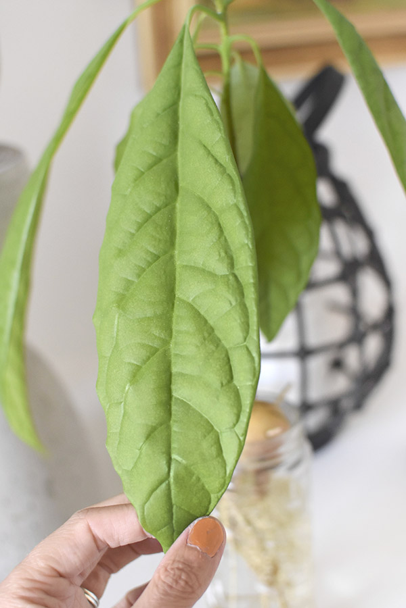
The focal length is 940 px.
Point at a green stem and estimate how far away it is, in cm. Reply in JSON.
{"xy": [225, 73], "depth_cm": 41.1}
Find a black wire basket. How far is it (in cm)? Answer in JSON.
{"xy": [334, 296], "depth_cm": 66.2}
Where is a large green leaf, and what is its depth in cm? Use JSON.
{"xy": [176, 304], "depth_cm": 32.7}
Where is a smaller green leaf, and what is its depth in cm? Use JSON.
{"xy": [281, 203], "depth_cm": 43.6}
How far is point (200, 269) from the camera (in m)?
0.328
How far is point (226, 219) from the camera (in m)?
0.329
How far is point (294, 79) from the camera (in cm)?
69.6
